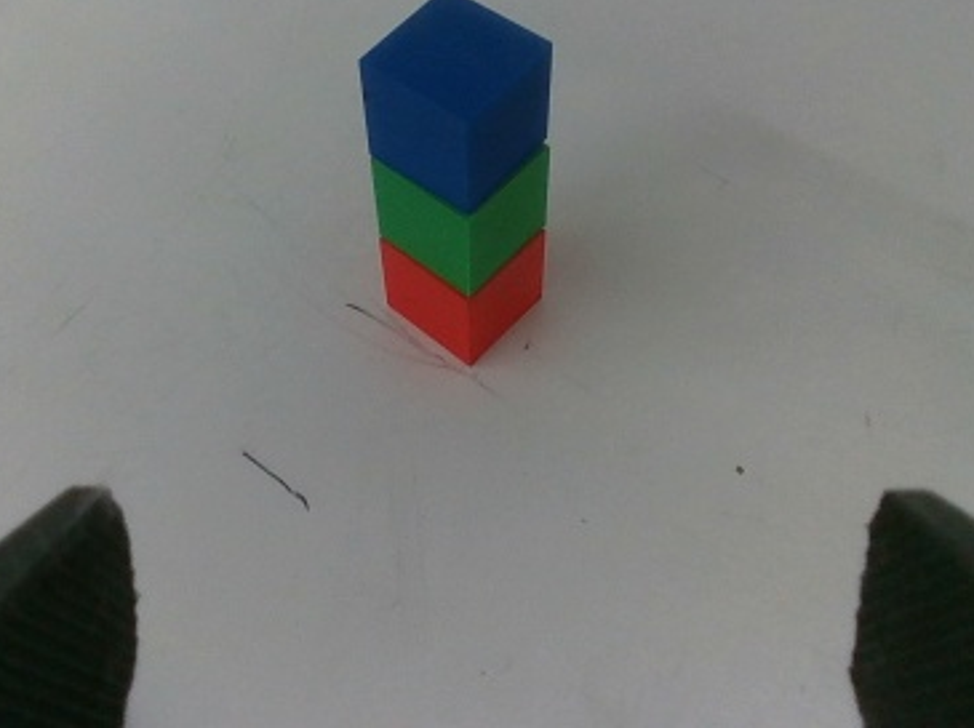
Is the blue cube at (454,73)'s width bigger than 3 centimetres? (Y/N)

Y

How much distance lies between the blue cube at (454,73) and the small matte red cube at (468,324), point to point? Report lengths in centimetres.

12.3 centimetres

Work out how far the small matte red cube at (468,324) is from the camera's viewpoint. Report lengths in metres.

0.497 metres

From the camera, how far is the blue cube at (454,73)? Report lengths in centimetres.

41.5 centimetres

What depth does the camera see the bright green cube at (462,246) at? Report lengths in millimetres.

455 millimetres

